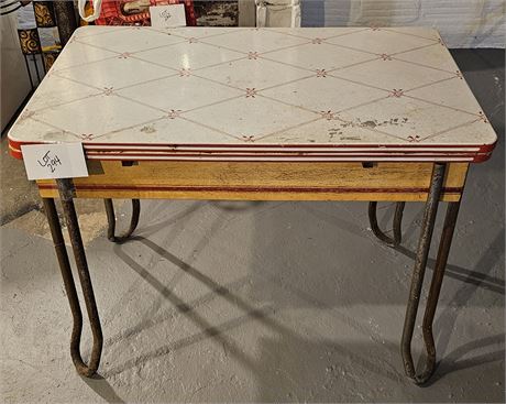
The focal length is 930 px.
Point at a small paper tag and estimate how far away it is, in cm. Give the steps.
Position in the image: (54, 161)
Edges: (23, 160), (85, 162)
Span in the image = √((85 - 23)² + (162 - 160)²) = 62 px
Actual span ≈ 12.8 cm
Distance from the camera = focal length × actual span / span in the image = 930 × 12.8 / 62 = 192.0 cm
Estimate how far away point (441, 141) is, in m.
1.921
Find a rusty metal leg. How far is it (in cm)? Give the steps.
Position in the image: (435, 280)
Edges: (415, 381), (443, 165)
Span in the image = √((443 - 415)² + (381 - 165)²) = 218 px
Actual span ≈ 49.4 cm
Distance from the camera = focal length × actual span / span in the image = 930 × 49.4 / 218 = 210.7 cm
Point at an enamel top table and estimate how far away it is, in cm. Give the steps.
Position in the image: (260, 132)
Edges: (15, 126), (494, 139)
Span in the image = √((494 - 15)² + (139 - 126)²) = 479 px
Actual span ≈ 104.4 cm
Distance from the camera = focal length × actual span / span in the image = 930 × 104.4 / 479 = 202.7 cm
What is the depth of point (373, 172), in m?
1.998
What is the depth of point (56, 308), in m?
2.570
